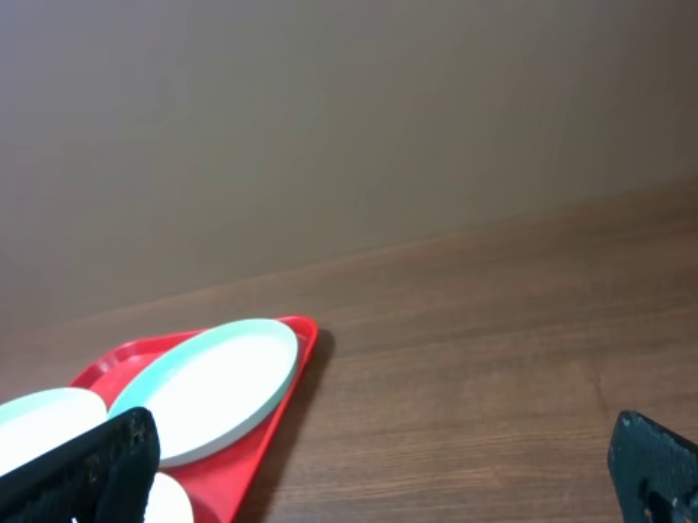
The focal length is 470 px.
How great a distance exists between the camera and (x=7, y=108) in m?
0.634

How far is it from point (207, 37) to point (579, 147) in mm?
448

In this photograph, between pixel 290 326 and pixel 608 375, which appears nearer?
pixel 608 375

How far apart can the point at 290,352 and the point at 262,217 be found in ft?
0.807

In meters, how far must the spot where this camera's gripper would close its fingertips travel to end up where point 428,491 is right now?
0.223

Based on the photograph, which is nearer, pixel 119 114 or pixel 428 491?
pixel 428 491

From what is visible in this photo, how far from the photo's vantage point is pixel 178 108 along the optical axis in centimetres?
59.4

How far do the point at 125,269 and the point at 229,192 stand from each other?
0.719 ft

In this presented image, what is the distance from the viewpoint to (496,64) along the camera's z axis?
0.506m

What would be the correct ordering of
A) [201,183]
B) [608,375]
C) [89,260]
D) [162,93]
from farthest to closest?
[89,260] > [201,183] > [162,93] > [608,375]

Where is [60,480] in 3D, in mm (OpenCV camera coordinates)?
(-41, 31, 71)

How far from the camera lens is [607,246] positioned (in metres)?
0.457

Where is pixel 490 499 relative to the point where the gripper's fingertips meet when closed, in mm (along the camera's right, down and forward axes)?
(76, 104, 173)

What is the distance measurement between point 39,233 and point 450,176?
59.7 cm

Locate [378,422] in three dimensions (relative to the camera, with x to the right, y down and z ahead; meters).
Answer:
(0.023, 0.121, 0.353)

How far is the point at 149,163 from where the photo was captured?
63.6 cm

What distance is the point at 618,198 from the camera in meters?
0.535

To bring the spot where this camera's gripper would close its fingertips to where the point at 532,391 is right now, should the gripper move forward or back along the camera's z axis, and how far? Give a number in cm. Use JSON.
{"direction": "forward", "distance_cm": 23.1}

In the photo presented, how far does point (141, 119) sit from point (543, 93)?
48.6 cm

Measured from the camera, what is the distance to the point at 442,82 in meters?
0.525

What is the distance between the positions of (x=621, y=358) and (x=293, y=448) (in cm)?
25.1

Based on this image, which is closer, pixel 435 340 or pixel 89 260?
pixel 435 340

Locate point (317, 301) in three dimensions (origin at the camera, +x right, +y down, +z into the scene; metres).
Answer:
(-0.035, 0.047, 0.560)

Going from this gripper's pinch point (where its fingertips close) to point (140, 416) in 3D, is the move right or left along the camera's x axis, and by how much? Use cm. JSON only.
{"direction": "left", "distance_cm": 4.6}

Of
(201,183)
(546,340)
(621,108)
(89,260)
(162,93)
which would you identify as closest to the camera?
(546,340)

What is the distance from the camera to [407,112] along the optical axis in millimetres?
547

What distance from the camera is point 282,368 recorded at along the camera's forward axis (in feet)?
1.466
